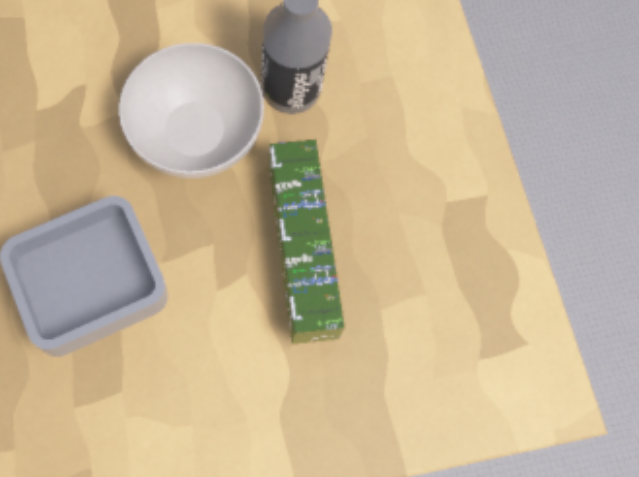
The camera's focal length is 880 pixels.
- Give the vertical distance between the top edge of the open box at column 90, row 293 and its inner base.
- Roughly 32 mm
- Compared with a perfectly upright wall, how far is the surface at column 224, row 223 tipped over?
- Roughly 90 deg
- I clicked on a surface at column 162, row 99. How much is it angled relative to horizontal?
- Roughly 34 deg
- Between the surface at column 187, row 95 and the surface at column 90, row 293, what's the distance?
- Roughly 219 mm
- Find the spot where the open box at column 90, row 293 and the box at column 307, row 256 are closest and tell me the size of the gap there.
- Roughly 107 mm
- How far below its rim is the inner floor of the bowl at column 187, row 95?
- Roughly 51 mm
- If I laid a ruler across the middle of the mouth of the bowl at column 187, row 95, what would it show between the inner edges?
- Roughly 131 mm
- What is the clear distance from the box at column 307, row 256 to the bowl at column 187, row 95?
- Roughly 15 mm
